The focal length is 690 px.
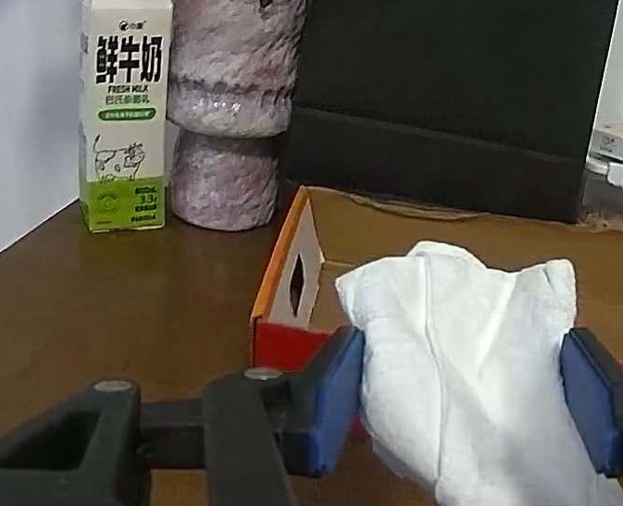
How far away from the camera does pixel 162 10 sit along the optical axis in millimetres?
552

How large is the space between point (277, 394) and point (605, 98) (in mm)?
627

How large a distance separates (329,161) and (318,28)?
11.5 cm

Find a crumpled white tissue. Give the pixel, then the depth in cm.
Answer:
(469,361), 14.2 cm

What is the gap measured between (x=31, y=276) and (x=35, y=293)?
0.095ft

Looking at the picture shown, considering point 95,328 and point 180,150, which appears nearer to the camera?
point 95,328

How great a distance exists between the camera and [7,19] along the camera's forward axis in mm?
739

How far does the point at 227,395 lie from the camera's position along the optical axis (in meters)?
0.103

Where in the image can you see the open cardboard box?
(469,237)

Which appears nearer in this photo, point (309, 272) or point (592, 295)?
point (309, 272)

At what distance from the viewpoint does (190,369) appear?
17.30 inches

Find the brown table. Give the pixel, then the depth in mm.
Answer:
(6, 324), 454 mm

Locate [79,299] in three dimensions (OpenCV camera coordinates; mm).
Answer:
(-177, 37, 501)

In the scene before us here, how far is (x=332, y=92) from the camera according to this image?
0.575m

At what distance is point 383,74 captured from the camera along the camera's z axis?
1.840ft

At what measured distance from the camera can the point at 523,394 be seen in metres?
0.135

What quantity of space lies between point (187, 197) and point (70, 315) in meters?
0.200

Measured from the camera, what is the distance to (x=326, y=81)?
57.4 cm

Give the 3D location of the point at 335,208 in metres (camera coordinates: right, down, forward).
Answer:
(0.020, -0.037, 0.571)

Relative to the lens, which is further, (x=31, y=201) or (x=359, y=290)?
(x=31, y=201)
